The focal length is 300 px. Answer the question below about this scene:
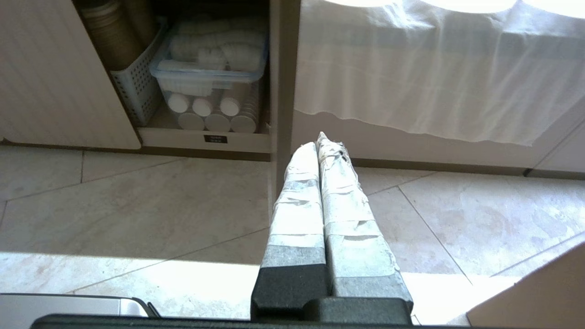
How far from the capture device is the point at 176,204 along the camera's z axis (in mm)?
852

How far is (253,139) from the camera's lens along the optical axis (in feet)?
2.960

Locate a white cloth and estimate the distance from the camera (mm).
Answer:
[434,68], 678 mm

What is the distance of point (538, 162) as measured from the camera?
94.2 cm

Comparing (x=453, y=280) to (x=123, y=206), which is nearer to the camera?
(x=453, y=280)

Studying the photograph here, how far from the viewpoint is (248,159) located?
973mm

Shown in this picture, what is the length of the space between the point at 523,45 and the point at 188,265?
934mm

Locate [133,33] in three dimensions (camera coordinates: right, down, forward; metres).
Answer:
(-0.457, -0.385, 0.837)

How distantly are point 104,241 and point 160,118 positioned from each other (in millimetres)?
415

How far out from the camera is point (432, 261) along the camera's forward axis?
0.779 meters

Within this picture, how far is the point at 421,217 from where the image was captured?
863 millimetres

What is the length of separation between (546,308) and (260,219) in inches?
24.84

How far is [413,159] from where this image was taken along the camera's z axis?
36.76 inches

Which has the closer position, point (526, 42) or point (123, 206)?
point (526, 42)

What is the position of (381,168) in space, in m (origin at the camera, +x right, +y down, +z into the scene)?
(0.293, 0.005, 0.973)

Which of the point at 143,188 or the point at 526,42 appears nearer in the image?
the point at 526,42

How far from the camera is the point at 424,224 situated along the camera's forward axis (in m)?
0.848

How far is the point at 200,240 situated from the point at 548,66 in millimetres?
946

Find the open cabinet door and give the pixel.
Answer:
(278,91)
